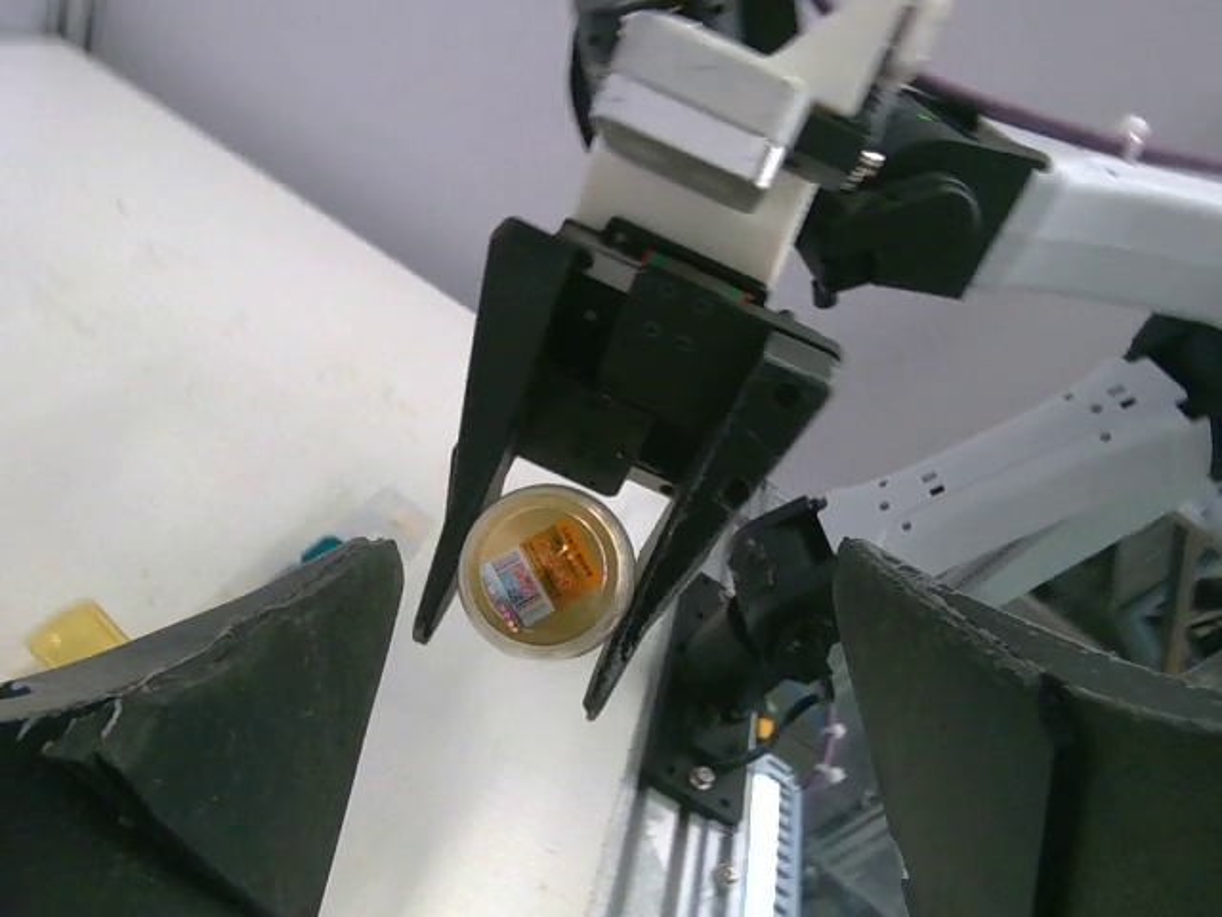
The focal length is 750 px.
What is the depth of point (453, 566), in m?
0.215
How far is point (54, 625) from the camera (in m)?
0.295
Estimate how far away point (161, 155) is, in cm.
61.5
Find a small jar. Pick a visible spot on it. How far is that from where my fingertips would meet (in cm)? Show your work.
Where the fingertips would meet: at (612, 557), depth ≈ 14.9 cm
Small jar: at (548, 562), depth ≈ 17.8 cm
Forward = object depth - fingertip depth = 17.8 - 14.9 = 2.9 cm
Right of the fingertips ≈ -1.5 cm
Down from the fingertips ≈ 0.5 cm
Distance = sqrt(forward^2 + right^2 + down^2) = sqrt(2.9^2 + (-1.5)^2 + 0.5^2) = 3.3 cm
